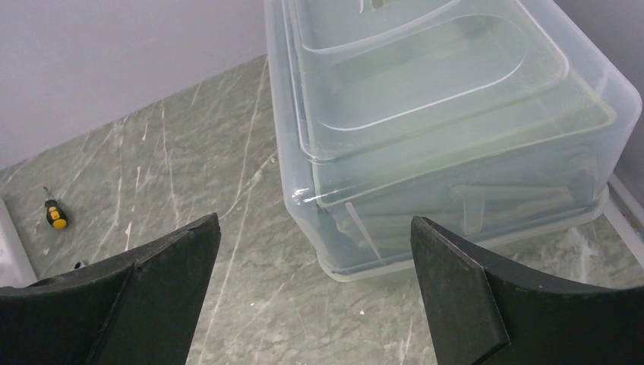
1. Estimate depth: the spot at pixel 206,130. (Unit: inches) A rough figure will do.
Depth: 23 inches.
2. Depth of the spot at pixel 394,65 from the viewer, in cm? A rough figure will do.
It's about 21 centimeters away.
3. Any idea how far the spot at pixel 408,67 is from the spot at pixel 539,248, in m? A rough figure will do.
roughly 0.24 meters
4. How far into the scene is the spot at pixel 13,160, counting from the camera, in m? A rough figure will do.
0.74 meters, roughly.
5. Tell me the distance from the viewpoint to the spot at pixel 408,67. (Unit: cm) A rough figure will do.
The camera is 21 centimeters from the spot at pixel 408,67.
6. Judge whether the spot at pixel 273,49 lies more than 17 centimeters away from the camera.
yes
